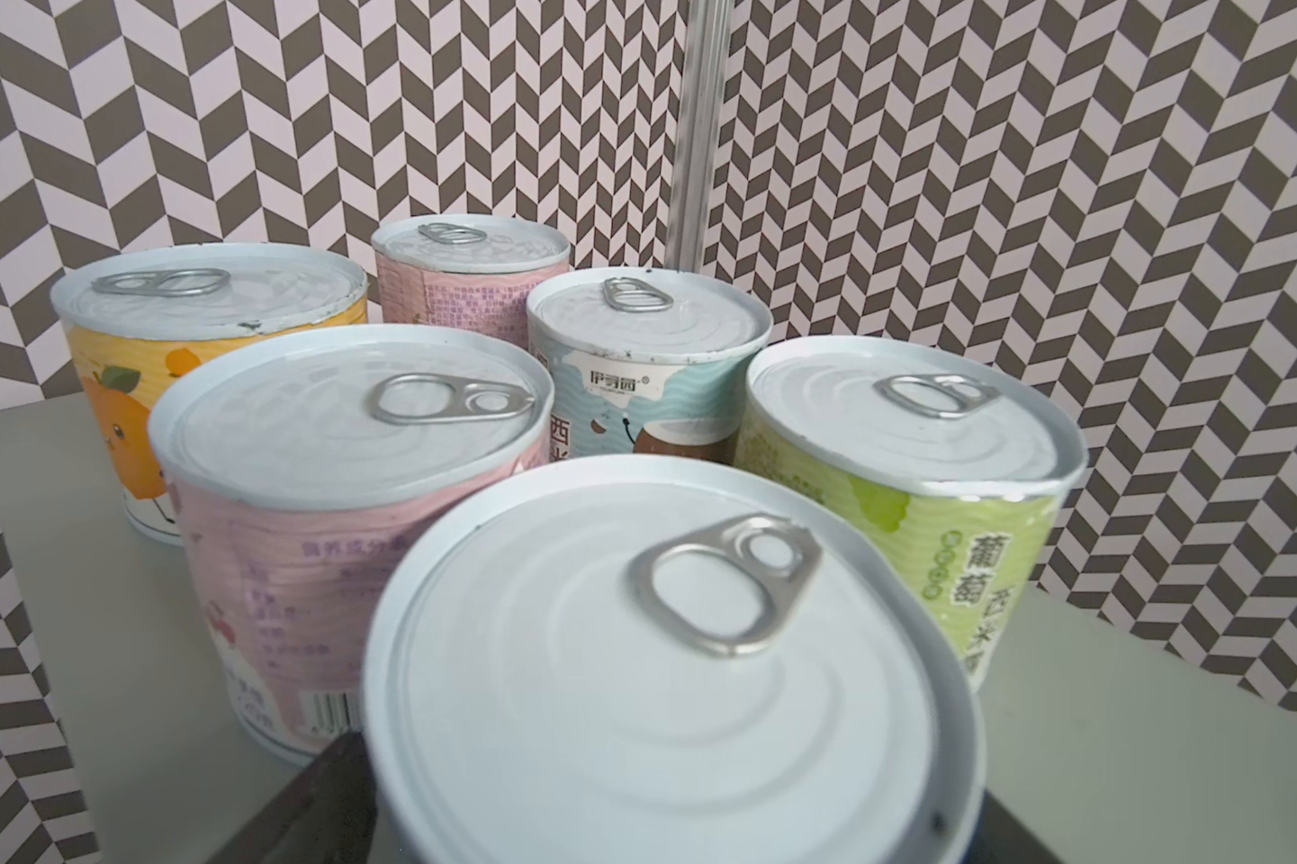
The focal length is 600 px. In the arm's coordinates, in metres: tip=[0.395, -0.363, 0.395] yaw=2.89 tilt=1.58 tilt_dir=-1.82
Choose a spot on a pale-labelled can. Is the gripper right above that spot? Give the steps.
Pale-labelled can: pixel (670, 701)
Where the gripper would land: (614, 765)
Gap right in the image ≈ 0.005 m
Gap up in the image ≈ -0.011 m (measured in the arm's xy plane; from this camera angle, the point appears above the landing spot)
Image right, in the arm's axes = (cos(yaw), sin(yaw)) = (cos(2.89), sin(2.89)) = (-0.969, 0.249)
Image up, in the arm's axes = (-sin(yaw), cos(yaw)) = (-0.249, -0.969)
Move = gap right × image right + gap up × image up = 0.005 × (-0.969, 0.249) + (-0.011) × (-0.249, -0.969) = (-0.002, 0.012) m
Goal = tip + move = (0.395, -0.363) + (-0.002, 0.012) = (0.393, -0.351) m
Distance to move = √((-0.002)² + 0.012²) = 0.012 m
Lined up (within 0.02 m)? 0.012 < 0.02, so yes
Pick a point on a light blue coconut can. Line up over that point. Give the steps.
Light blue coconut can: pixel (645, 341)
Where the gripper would land: (614, 765)
Gap right in the image ≈ 0.008 m
Gap up in the image ≈ 0.099 m
Image right, in the arm's axes = (cos(yaw), sin(yaw)) = (cos(2.89), sin(2.89)) = (-0.969, 0.249)
Image up, in the arm's axes = (-sin(yaw), cos(yaw)) = (-0.249, -0.969)
Move = gap right × image right + gap up × image up = 0.008 × (-0.969, 0.249) + 0.099 × (-0.249, -0.969) = (-0.032, -0.094) m
Goal = tip + move = (0.395, -0.363) + (-0.032, -0.094) = (0.363, -0.457) m
Distance to move = √((-0.032)² + (-0.094)²) = 0.099 m
Lined up to begin with (within 0.02 m)? 0.099 ≥ 0.02, so no
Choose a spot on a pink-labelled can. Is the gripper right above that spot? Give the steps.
Pink-labelled can: pixel (321, 439)
Where the gripper would land: (614, 765)
Gap right in the image ≈ -0.056 m
Gap up in the image ≈ 0.035 m
Image right, in the arm's axes = (cos(yaw), sin(yaw)) = (cos(2.89), sin(2.89)) = (-0.969, 0.249)
Image up, in the arm's axes = (-sin(yaw), cos(yaw)) = (-0.249, -0.969)
Move = gap right × image right + gap up × image up = -0.056 × (-0.969, 0.249) + 0.035 × (-0.249, -0.969) = (0.046, -0.048) m
Goal = tip + move = (0.395, -0.363) + (0.046, -0.048) = (0.441, -0.411) m
Distance to move = √(0.046² + (-0.048)²) = 0.066 m
Lined up (within 0.02 m)? 0.066 ≥ 0.02, so no
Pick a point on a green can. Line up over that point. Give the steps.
Green can: pixel (945, 458)
Where the gripper would land: (614, 765)
Gap right in the image ≈ 0.069 m
Gap up in the image ≈ 0.050 m
Image right, in the arm's axes = (cos(yaw), sin(yaw)) = (cos(2.89), sin(2.89)) = (-0.969, 0.249)
Image up, in the arm's axes = (-sin(yaw), cos(yaw)) = (-0.249, -0.969)
Move = gap right × image right + gap up × image up = 0.069 × (-0.969, 0.249) + 0.050 × (-0.249, -0.969) = (-0.079, -0.031) m
Goal = tip + move = (0.395, -0.363) + (-0.079, -0.031) = (0.316, -0.394) m
Distance to move = √((-0.079)² + (-0.031)²) = 0.085 m
Lined up to begin with (within 0.02 m)? 0.085 ≥ 0.02, so no
